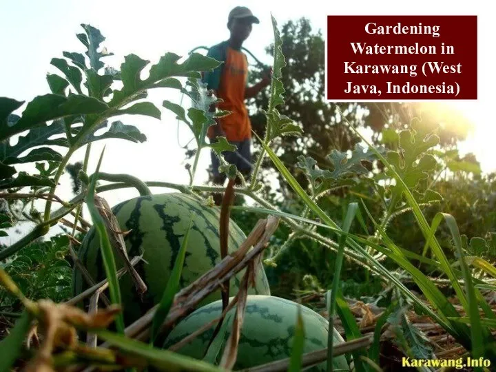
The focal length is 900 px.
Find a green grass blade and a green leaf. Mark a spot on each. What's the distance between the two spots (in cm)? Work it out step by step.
Green grass blade: at (402, 262), depth ≈ 122.6 cm
Green leaf: at (366, 255), depth ≈ 124.0 cm
Offset in the image plane ≈ 4.7 cm
Depth offset = 124.0 − 122.6 = 1.4 cm
Total distance = √(offset in the image plane² + depth offset²) = √(4.7² + 1.4²) = 4.9 cm
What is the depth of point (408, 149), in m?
1.55
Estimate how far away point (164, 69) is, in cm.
131.4
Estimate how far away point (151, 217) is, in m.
1.48
